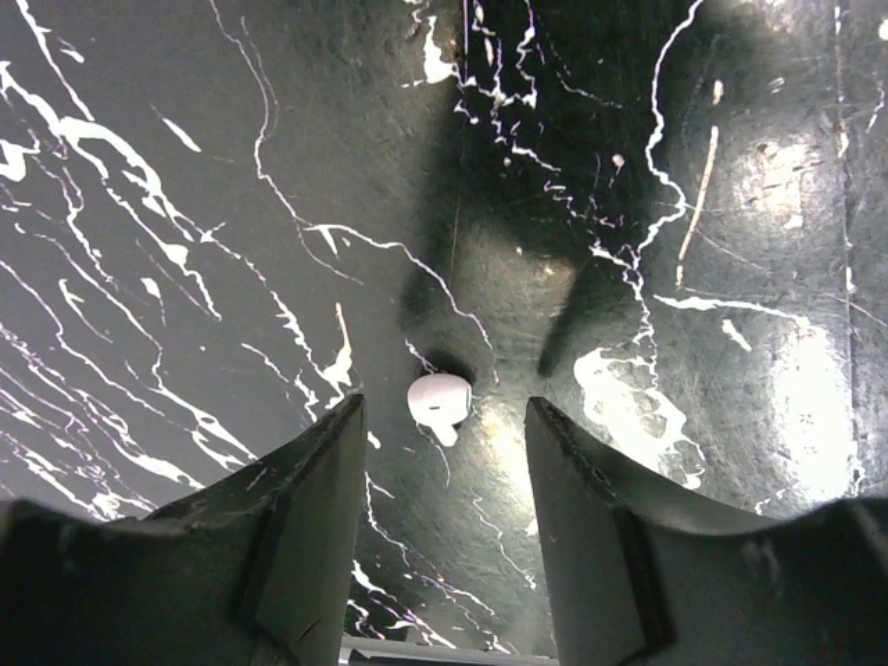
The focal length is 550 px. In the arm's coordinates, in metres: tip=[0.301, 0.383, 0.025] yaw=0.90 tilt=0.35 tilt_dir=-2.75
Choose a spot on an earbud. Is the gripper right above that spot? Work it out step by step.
Earbud: pixel (439, 398)
Spot straight below the gripper: (448, 396)
Offset right in the picture ≈ -0.002 m
Offset up in the picture ≈ 0.000 m
Picture right, in the arm's axes = (cos(yaw), sin(yaw)) = (cos(0.90), sin(0.90)) = (0.622, 0.783)
Picture up, in the arm's axes = (-sin(yaw), cos(yaw)) = (-0.783, 0.622)
Move = offset right * picture right + offset up * picture up = -0.002 * (0.622, 0.783) + 0.000 * (-0.783, 0.622) = (-0.001, -0.002) m
Goal = tip + move = (0.301, 0.383) + (-0.001, -0.002) = (0.300, 0.381) m
Length of the move = sqrt((-0.001)^2 + (-0.002)^2) = 0.002 m
Lined up (within 0.02 m)? 0.002 < 0.02, so yes
